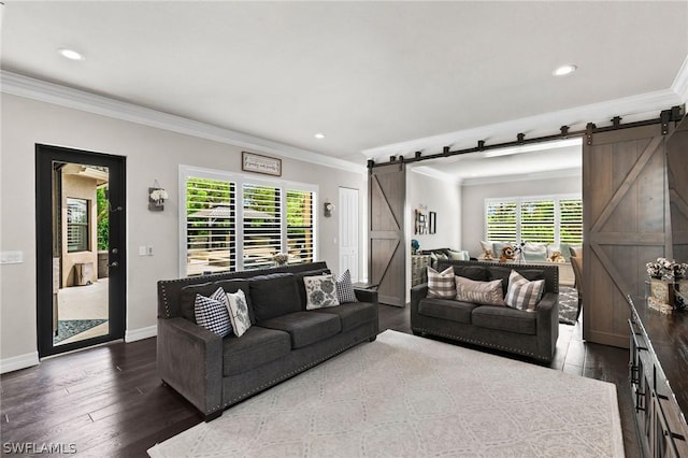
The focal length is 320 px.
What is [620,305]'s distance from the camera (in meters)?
3.76

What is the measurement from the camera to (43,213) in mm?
3359

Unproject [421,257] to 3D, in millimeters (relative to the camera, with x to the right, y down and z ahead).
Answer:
(1626, 594, 6695)

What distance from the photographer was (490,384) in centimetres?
281

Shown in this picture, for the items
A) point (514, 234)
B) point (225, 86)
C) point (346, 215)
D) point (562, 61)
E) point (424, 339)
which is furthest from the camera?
point (514, 234)

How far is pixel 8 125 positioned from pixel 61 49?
1133 mm

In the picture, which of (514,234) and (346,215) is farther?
(514,234)

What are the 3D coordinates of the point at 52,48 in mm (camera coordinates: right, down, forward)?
(-2380, -1468, 2617)

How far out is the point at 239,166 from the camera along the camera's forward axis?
199 inches

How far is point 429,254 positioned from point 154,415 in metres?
6.04

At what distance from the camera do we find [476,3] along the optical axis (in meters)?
2.07

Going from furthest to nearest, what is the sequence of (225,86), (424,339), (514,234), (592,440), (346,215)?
(514,234), (346,215), (424,339), (225,86), (592,440)

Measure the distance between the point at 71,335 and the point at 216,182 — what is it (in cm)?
251

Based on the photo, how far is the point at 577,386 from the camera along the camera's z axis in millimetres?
2762

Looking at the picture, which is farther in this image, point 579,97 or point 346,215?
point 346,215

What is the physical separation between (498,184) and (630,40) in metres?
6.91

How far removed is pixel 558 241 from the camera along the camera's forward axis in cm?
809

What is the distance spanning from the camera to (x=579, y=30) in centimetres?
235

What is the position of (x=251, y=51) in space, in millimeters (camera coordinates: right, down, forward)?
(-767, -1467, 2646)

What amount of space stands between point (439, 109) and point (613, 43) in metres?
1.72

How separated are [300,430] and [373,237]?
4.24 m

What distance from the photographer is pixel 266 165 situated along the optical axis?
5410mm

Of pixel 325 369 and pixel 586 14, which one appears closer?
pixel 586 14
